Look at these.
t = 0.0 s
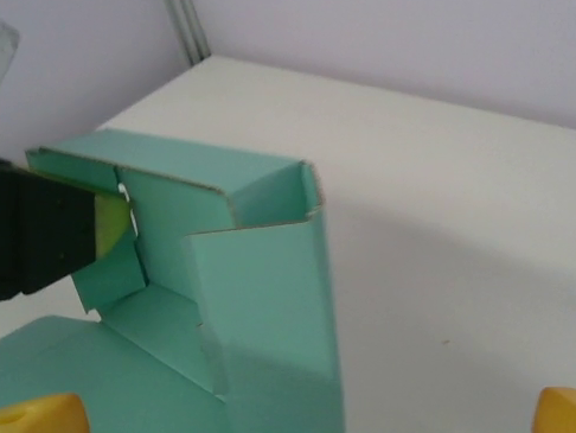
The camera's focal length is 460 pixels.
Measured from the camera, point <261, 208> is 160 millimetres away.
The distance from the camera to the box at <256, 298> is 139 millimetres.
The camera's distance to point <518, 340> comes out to 320 millimetres.
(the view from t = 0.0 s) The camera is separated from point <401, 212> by 438 millimetres.
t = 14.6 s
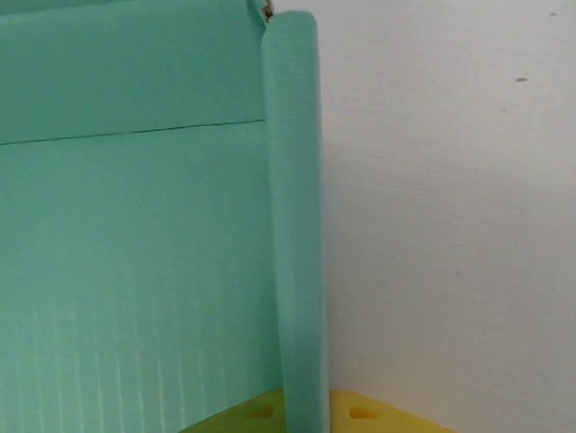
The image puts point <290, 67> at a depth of 55 millimetres.
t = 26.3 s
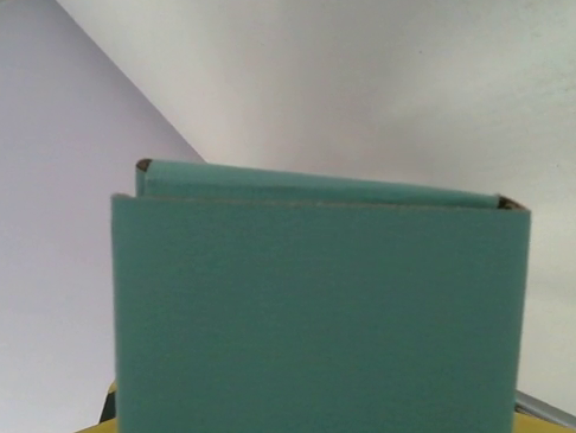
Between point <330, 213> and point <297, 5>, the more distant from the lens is point <297, 5>.
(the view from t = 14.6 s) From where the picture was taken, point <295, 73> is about 55 millimetres away.
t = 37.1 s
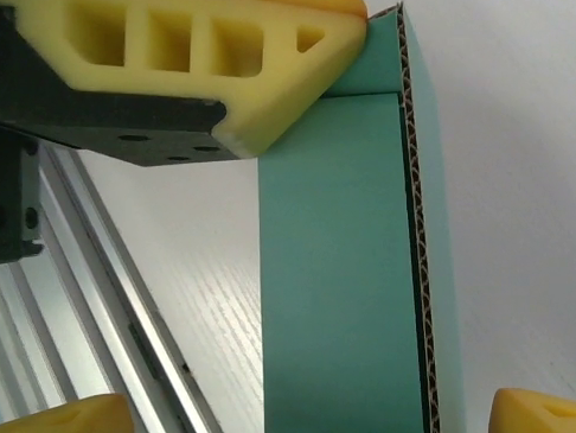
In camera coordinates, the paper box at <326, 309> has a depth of 88 millimetres.
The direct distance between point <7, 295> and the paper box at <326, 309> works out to 256 millimetres.
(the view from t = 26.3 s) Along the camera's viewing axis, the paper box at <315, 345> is 51 millimetres out.
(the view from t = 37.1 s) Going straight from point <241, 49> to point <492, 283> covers 162 millimetres.
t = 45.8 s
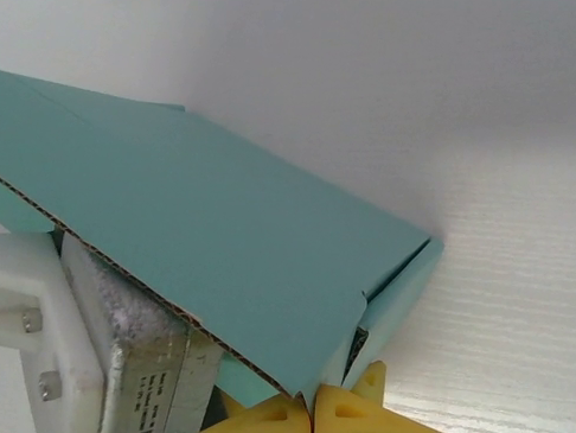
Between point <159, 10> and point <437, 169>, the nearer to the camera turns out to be point <437, 169>.
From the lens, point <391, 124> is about 203 millimetres away.
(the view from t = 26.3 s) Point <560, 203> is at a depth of 162 millimetres.
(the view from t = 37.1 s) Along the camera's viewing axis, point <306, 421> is 86 millimetres out.
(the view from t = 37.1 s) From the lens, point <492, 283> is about 197 millimetres away.
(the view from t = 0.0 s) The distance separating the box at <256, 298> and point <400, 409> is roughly 210 millimetres.
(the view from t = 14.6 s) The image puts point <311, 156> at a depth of 55 millimetres.
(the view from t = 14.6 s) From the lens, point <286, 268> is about 55 millimetres away.
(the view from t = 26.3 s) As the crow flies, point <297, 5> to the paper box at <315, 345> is 185 millimetres.
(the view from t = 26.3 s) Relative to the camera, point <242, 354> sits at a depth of 51 millimetres.
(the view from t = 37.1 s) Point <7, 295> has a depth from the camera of 274 millimetres.
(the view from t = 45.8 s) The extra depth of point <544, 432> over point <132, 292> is 81 millimetres.
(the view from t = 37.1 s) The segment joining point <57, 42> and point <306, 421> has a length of 77 millimetres.
